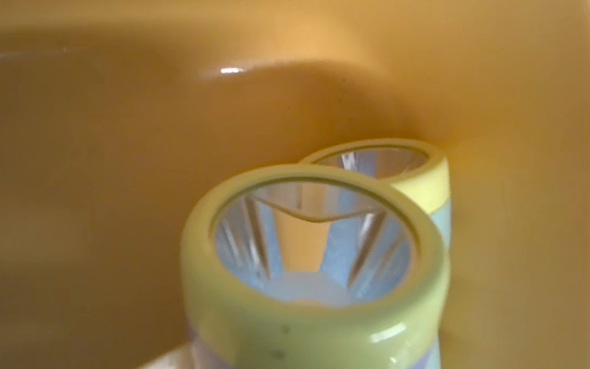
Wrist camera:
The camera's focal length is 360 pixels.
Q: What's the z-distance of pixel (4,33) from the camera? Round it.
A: Roughly 0.08 meters
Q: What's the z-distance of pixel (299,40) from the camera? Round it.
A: Roughly 0.10 meters
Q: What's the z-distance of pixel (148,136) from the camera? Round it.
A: Roughly 0.10 meters
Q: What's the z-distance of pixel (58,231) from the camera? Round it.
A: Roughly 0.09 meters
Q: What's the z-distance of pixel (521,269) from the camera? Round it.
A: Roughly 0.10 meters
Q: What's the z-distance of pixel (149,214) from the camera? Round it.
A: Roughly 0.10 meters
